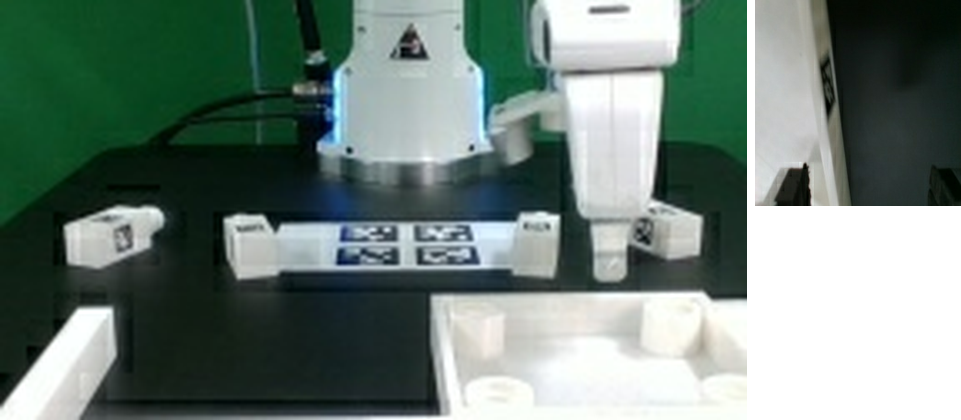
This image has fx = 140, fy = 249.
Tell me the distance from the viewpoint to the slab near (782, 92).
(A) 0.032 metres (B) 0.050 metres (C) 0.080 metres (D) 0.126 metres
(D)
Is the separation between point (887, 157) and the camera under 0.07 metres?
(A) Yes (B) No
(B)
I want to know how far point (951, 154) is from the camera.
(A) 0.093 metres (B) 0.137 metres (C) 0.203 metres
(B)
